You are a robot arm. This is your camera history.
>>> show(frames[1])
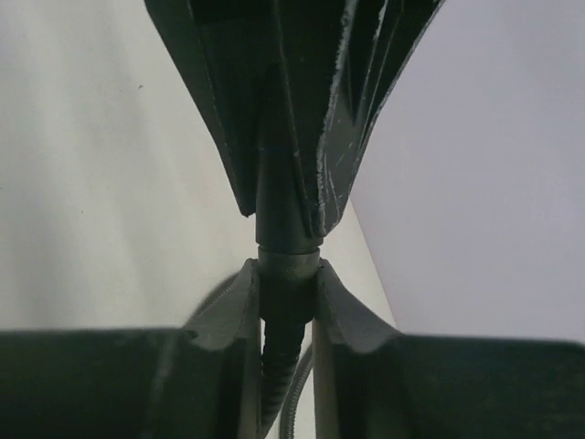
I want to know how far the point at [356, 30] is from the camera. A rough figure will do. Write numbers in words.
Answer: Four inches.
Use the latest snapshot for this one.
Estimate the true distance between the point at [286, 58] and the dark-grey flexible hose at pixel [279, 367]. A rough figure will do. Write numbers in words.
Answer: Four inches.
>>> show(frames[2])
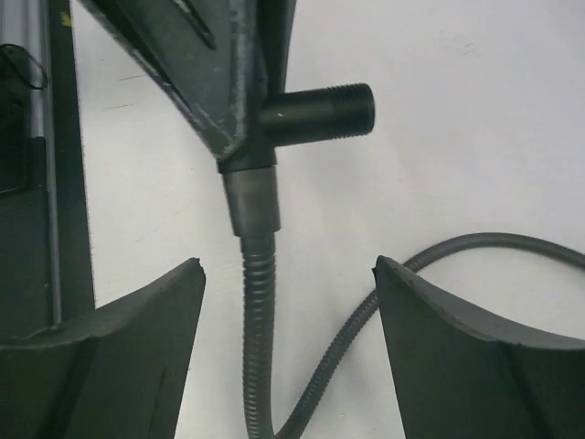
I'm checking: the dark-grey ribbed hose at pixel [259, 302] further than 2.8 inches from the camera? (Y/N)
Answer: Y.
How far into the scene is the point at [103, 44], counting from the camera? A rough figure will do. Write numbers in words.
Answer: Seventeen inches.
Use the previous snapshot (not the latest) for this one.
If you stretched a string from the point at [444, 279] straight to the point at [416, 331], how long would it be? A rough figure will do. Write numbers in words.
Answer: Five inches.
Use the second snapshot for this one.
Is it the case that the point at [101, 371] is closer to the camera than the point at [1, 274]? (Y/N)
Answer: Y.
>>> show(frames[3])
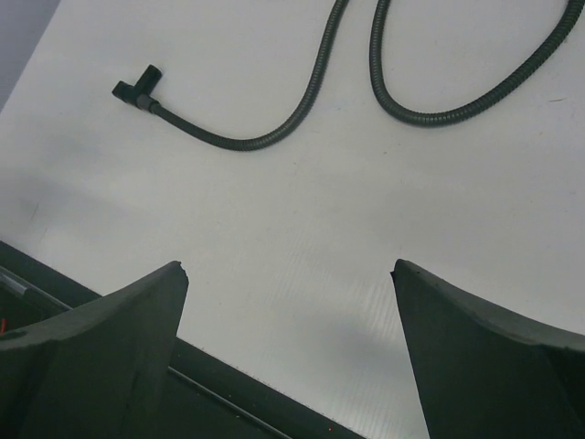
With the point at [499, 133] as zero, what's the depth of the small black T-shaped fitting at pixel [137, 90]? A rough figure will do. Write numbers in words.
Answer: Six inches.
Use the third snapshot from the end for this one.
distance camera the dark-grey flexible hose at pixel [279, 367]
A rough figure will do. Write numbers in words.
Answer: Five inches.
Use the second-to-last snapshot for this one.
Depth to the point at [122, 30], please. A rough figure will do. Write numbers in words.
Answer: Five inches.
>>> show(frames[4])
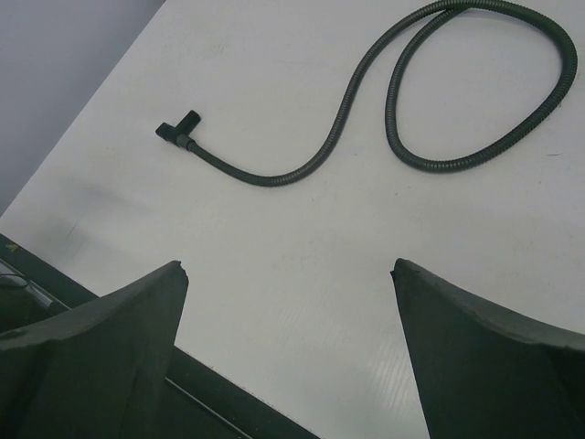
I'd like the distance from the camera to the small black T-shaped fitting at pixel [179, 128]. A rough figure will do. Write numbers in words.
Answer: Twenty-two inches.
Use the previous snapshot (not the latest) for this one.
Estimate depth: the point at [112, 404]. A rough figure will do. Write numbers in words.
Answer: Three inches.
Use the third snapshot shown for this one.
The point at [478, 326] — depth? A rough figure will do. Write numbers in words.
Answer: Three inches.
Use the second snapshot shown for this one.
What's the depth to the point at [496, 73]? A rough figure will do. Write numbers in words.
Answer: Seventeen inches.
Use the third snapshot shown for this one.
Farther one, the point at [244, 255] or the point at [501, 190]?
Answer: The point at [244, 255].
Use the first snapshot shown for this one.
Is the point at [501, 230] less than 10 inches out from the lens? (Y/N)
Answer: N.
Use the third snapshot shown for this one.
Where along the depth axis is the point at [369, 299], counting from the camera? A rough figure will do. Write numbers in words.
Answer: Thirteen inches.
